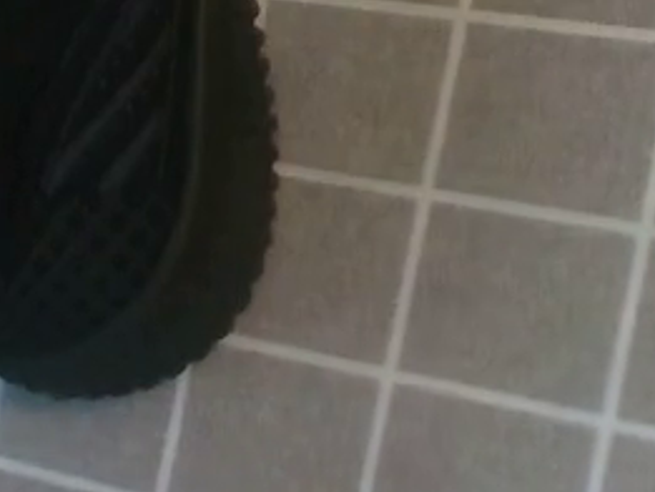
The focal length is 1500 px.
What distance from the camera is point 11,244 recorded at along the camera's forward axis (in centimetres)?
33.6

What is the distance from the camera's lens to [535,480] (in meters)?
0.30

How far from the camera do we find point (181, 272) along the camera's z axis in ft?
1.07

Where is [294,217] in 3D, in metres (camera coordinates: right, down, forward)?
(-0.007, -0.006, 0.333)

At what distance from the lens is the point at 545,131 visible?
31.1 centimetres

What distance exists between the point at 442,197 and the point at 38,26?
0.317 feet

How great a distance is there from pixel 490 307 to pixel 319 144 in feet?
0.18

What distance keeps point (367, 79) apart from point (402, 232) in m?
0.04

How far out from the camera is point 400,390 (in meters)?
0.32

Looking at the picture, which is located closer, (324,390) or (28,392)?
(324,390)

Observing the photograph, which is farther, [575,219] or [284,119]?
[284,119]

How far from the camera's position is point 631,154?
0.995ft

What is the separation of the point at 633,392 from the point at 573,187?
44 millimetres

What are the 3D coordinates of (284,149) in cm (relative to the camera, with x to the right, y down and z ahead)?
(-1.0, -2.2, 33.6)

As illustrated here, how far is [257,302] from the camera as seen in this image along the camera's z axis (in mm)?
335

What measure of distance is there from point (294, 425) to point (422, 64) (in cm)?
8.3

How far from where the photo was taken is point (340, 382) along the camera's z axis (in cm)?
32.5

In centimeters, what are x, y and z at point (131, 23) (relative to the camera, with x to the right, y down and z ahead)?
(-4.3, -4.9, 33.3)

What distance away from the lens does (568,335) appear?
0.30 meters

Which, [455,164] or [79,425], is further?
[79,425]

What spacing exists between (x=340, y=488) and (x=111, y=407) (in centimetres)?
5.9
